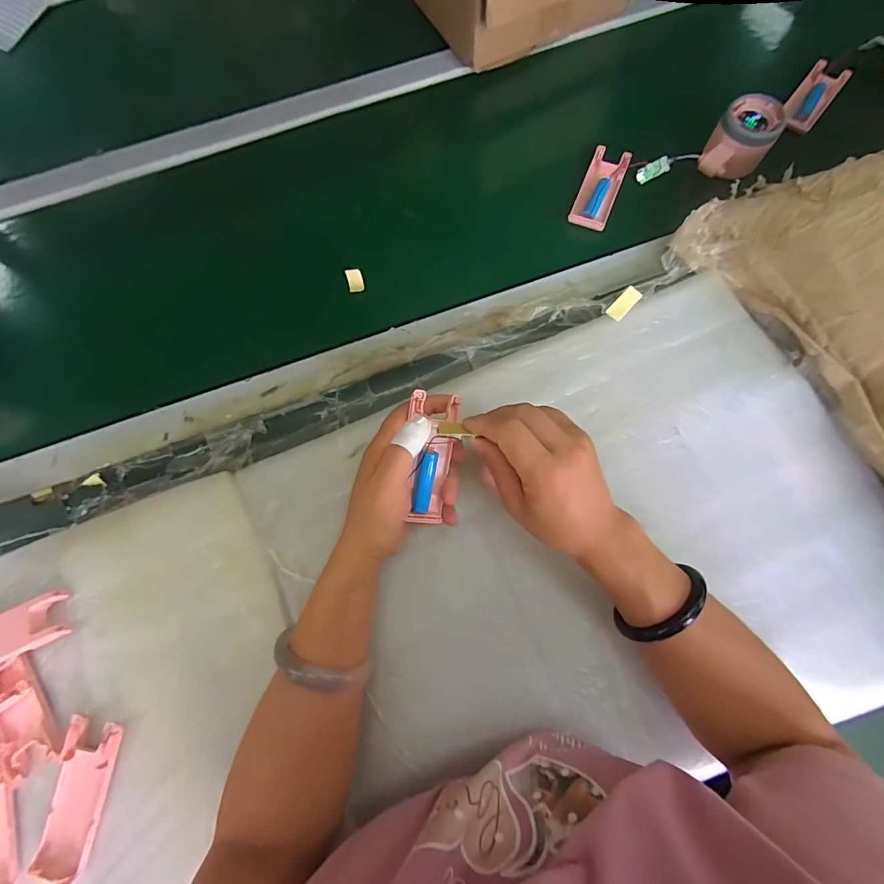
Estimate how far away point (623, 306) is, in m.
0.422
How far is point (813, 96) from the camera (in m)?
0.490
